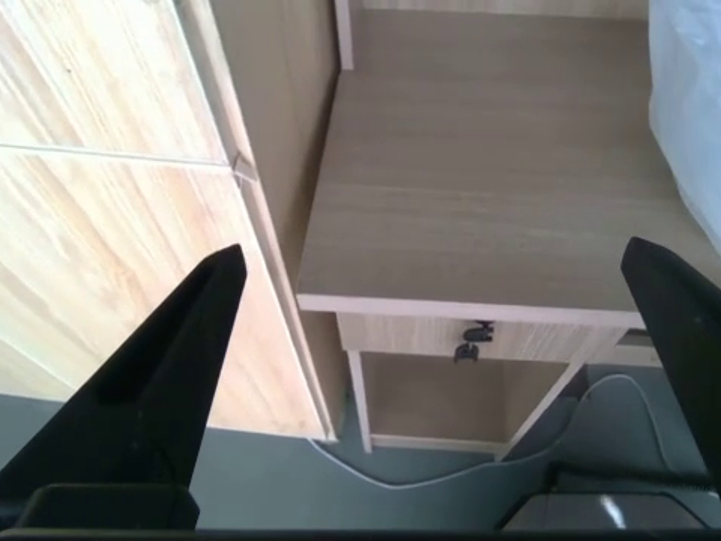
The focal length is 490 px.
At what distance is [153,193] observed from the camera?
1.383 feet

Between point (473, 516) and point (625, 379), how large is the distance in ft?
1.543

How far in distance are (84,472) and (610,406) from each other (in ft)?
3.931

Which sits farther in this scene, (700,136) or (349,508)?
(349,508)

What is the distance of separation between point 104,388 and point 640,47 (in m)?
0.767

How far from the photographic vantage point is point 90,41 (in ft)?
1.016

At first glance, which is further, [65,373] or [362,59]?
[65,373]

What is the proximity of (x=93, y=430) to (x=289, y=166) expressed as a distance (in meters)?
0.434

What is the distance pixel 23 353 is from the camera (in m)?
0.821

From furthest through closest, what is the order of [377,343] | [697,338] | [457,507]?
[457,507] > [377,343] > [697,338]

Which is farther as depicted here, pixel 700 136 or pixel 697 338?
pixel 700 136

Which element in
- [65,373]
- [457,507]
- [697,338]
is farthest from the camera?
[457,507]

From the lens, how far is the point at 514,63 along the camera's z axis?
2.061 ft

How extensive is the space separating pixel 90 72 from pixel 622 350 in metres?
0.536

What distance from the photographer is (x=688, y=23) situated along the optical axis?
0.398m

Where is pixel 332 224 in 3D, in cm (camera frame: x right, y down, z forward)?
(-2.7, -4.3, 48.7)

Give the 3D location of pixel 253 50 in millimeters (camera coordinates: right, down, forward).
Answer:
(-79, -161, 375)

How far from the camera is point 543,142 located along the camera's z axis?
546mm

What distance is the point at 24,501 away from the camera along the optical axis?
69 mm

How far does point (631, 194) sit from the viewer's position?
0.500 metres

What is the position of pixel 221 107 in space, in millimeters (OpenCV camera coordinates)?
(-96, -111, 351)

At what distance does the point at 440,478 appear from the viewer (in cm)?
101.3

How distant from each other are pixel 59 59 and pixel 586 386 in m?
1.123
